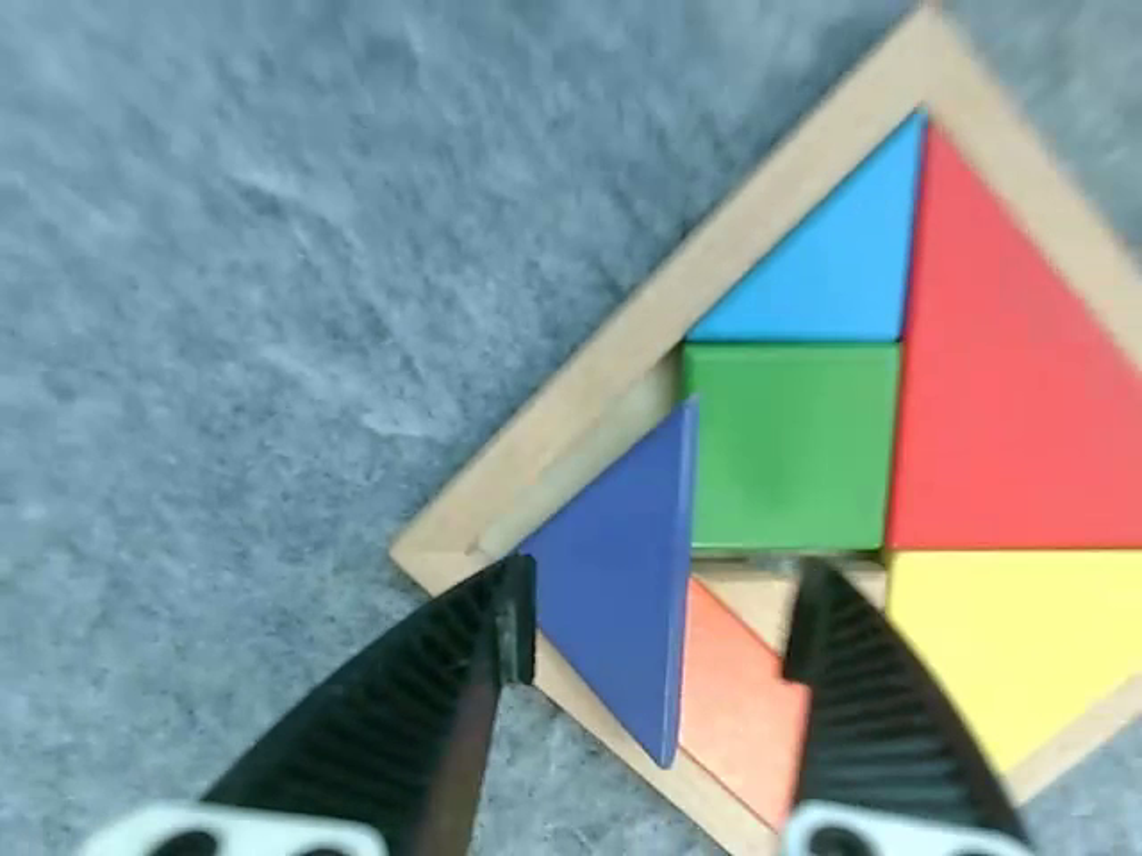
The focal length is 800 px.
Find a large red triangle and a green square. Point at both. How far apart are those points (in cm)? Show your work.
Large red triangle: at (1009, 357), depth ≈ 12.9 cm
Green square: at (786, 448), depth ≈ 13.3 cm
Offset in the image plane ≈ 3.8 cm
Depth offset = 13.3 - 12.9 = 0.4 cm
Distance = sqrt(offset in the image plane^2 + depth offset^2) = sqrt(3.8^2 + 0.4^2) = 3.8 cm
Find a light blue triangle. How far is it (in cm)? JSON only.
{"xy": [830, 250], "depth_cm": 12.5}
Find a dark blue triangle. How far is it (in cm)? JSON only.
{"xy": [616, 591], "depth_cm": 13.2}
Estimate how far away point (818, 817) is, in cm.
7.6
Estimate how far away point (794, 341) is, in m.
0.13
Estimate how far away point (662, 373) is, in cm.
13.7
